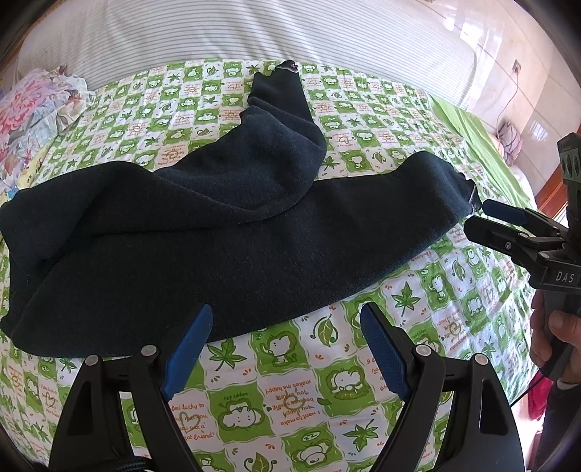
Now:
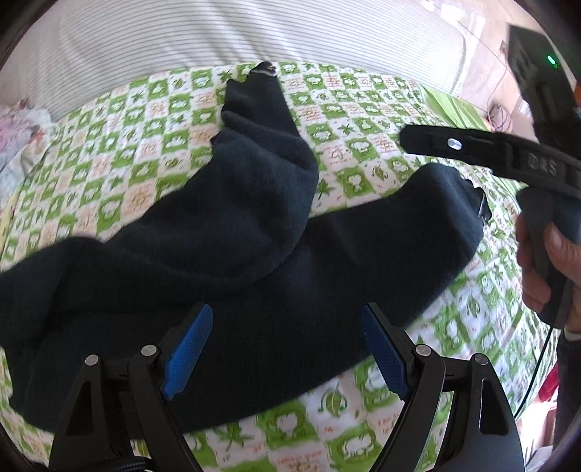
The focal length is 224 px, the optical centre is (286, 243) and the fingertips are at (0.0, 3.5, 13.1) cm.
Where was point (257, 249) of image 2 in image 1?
[271, 194]
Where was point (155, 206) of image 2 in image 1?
[188, 156]
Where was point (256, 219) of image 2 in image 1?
[272, 172]
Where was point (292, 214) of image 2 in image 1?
[302, 171]
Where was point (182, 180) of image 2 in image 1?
[213, 141]
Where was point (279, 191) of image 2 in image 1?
[293, 152]
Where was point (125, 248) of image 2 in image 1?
[162, 178]
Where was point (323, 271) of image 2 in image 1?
[324, 218]
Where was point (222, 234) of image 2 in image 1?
[243, 178]
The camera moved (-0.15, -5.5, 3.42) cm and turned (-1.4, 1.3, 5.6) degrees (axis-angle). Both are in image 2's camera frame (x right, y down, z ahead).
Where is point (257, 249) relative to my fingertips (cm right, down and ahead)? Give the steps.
In image 1: (271, 194)
Lens distortion: small
With the camera's turn undone = (271, 194) rotated by (1.4, -1.3, -5.6) degrees = (261, 190)
Parallax in y = 190 - 249 = -59 px
Pixels from centre = 190 - 243 = -53 px
Depth = (focal length × move down - pixels from centre × move ahead) / parallax = (224 × (-5.5) - (-53) × 3.42) / (-59) = (-1232 - (-181.26)) / (-59) = -1050.74 / (-59) = 17.8 cm
Right of the camera = (x - centre x) × depth / focal length = (257 - 286) × 17.8 / 224 = -2.3 cm
Down from the camera = (y - centre y) × depth / focal length = (249 - 243) × 17.8 / 224 = 0.5 cm
Offset = (right, down, depth) - fingertips = (-2.3, 0.5, 17.8) - (0.0, 3.5, 13.1) = (-2.3, -3.0, 4.7) cm
Is that point where the fingertips would close? no
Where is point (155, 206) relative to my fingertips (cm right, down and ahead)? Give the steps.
In image 1: (188, 156)
Lens distortion: too large to triangulate
Depth by eye ≈ 17.4 cm
Right of the camera ≈ -11.7 cm
Down from the camera ≈ -3.3 cm
Offset = (right, down, depth) - fingertips = (-11.7, -3.3, 17.4) - (0.0, 3.5, 13.1) = (-11.7, -6.8, 4.3) cm
Is that point where the fingertips would close? no
